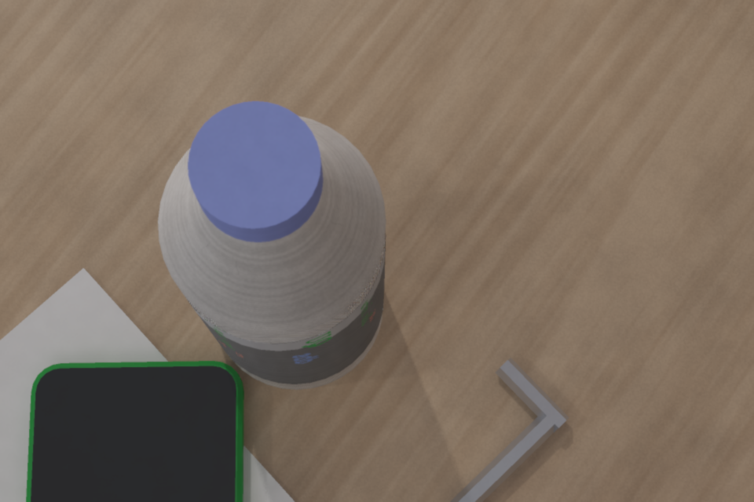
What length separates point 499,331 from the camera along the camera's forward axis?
0.451 meters

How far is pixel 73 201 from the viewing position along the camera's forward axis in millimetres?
461

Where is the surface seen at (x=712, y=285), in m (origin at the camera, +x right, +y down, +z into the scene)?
(0.118, 0.012, 0.454)

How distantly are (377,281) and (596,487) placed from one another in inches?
5.11

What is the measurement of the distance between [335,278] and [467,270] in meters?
0.136

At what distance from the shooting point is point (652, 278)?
0.455 meters

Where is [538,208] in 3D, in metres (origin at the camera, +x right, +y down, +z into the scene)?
(0.058, -0.015, 0.461)

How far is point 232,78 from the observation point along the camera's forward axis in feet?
1.549

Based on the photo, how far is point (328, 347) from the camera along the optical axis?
14.79 inches

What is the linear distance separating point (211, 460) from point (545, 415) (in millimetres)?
113

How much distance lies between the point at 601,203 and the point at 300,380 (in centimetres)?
12.7

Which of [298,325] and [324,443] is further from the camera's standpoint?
[324,443]

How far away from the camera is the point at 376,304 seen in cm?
39.1

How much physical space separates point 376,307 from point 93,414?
10.9 cm

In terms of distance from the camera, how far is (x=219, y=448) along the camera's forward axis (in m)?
0.432

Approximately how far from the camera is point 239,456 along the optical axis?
432 millimetres

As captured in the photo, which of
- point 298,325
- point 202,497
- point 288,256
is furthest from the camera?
point 202,497

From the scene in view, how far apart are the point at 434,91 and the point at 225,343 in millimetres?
140

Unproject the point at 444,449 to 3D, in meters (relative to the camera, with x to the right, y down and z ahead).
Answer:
(0.023, 0.068, 0.441)

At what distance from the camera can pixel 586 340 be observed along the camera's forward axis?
1.476 ft

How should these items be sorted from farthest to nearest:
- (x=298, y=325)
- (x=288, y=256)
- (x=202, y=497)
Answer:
(x=202, y=497) > (x=298, y=325) > (x=288, y=256)

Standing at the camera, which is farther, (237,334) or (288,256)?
(237,334)
